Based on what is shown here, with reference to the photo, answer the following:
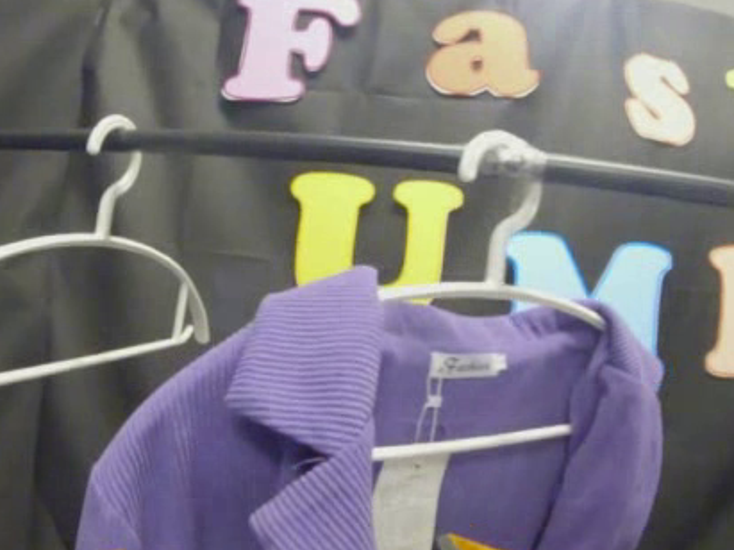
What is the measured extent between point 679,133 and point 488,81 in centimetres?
44.9

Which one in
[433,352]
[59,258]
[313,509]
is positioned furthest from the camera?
[59,258]

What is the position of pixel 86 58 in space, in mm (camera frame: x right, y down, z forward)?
(-664, -606, 1171)

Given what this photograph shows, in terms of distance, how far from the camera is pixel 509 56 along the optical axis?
1177 millimetres

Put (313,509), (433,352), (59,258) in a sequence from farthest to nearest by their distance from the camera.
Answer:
1. (59,258)
2. (433,352)
3. (313,509)

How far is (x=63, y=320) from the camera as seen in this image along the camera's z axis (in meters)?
1.074

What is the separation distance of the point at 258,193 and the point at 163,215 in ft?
0.684

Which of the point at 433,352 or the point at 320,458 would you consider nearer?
the point at 320,458

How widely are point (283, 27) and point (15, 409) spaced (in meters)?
1.132

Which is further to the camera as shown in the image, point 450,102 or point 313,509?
point 450,102

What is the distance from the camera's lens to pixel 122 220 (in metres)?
1.107

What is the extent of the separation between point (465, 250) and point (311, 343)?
37.19 inches

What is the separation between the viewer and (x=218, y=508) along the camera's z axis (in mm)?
237

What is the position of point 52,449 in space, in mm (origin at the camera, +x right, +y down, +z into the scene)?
(-672, 446, 1059)

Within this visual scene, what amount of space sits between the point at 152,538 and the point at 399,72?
1188 millimetres

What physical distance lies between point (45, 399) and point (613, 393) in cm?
113.5

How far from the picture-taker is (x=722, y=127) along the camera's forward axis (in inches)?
40.92

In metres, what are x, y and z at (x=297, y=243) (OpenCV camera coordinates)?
(-0.142, -0.073, 1.162)

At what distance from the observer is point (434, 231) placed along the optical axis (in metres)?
1.153

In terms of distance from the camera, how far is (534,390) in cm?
34.9

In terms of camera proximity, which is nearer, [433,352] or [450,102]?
[433,352]

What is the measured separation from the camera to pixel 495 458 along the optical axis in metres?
0.346

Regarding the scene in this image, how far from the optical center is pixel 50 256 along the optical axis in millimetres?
1071
